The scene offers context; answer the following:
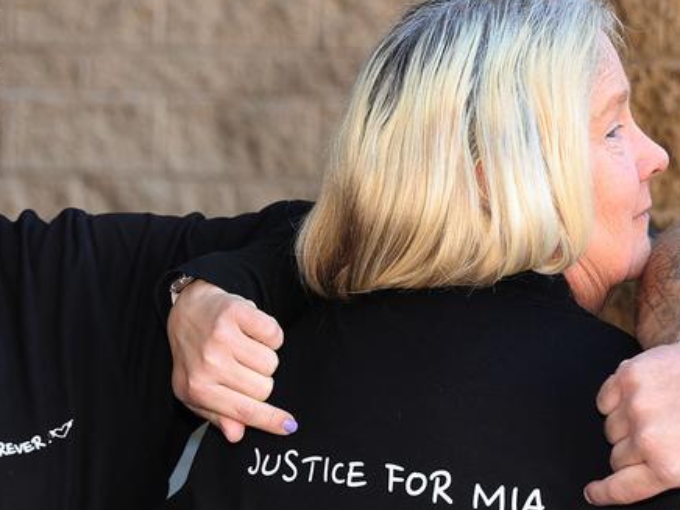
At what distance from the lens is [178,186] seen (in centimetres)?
532

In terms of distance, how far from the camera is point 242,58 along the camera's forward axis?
5.25 metres

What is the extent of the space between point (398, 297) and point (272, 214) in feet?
2.02

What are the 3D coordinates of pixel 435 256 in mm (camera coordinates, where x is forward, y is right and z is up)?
(1987, 93, -2)

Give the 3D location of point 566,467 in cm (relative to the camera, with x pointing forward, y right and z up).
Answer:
(190, 21, -20)

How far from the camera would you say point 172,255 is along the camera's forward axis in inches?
103

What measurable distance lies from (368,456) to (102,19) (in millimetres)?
3569

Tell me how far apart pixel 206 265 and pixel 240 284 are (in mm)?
65

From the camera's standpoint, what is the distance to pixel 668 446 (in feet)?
5.91

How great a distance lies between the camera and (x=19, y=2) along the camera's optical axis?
5.42m

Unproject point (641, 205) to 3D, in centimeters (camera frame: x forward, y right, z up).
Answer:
(217, 32, 5)

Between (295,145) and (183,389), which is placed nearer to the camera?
(183,389)

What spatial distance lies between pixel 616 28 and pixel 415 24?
23cm

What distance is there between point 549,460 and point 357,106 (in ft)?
1.36

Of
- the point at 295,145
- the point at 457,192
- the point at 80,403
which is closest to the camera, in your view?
the point at 457,192

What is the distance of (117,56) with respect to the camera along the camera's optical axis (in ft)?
17.6

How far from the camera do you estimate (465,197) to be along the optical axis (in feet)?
6.49

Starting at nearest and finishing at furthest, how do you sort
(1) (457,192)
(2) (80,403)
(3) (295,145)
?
(1) (457,192) < (2) (80,403) < (3) (295,145)

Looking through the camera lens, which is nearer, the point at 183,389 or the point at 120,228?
the point at 183,389

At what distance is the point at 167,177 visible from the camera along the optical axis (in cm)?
533

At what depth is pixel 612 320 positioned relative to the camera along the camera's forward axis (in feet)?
14.0

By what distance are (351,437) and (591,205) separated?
0.34m

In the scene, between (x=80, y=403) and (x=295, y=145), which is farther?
(x=295, y=145)
